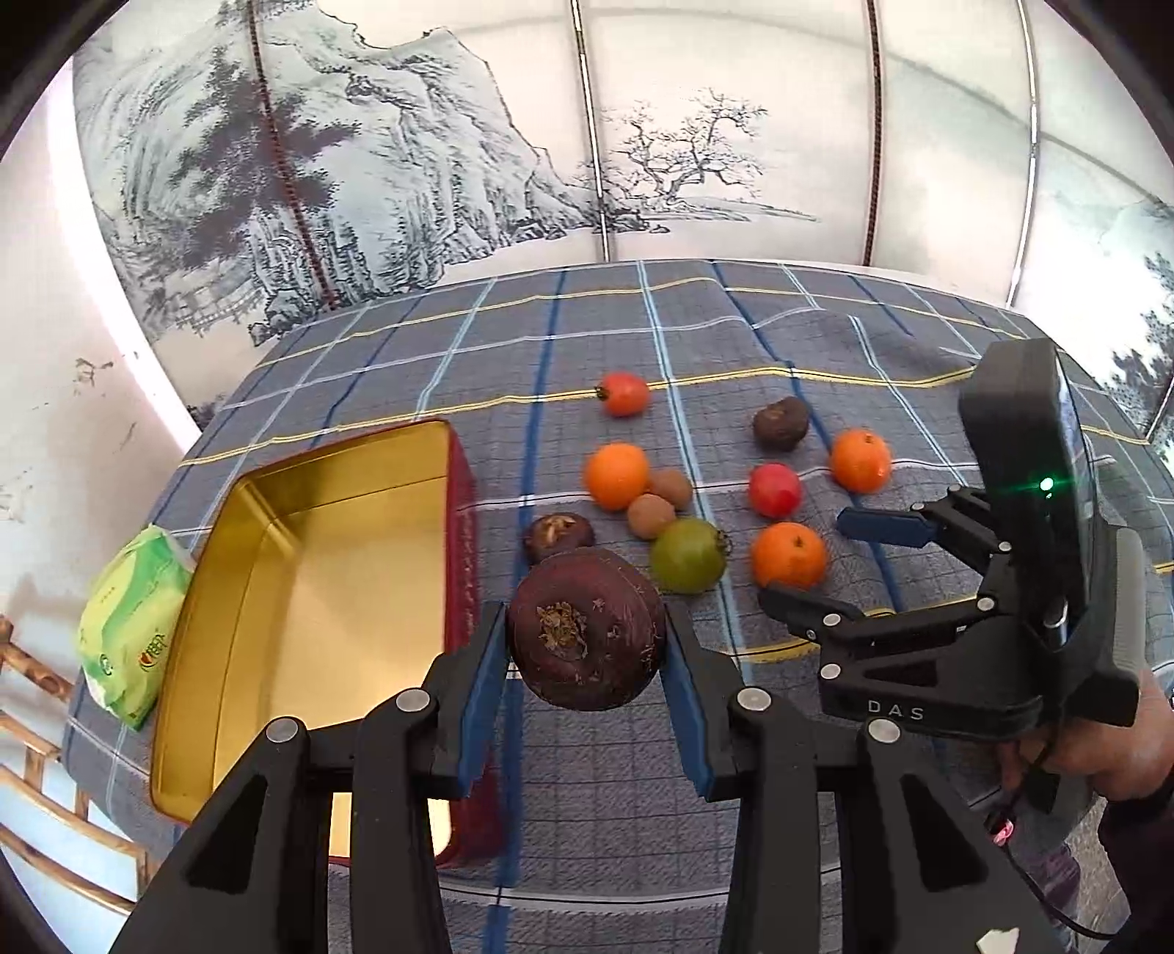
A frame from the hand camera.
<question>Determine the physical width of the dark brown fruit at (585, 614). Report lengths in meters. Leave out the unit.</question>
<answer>0.037</answer>
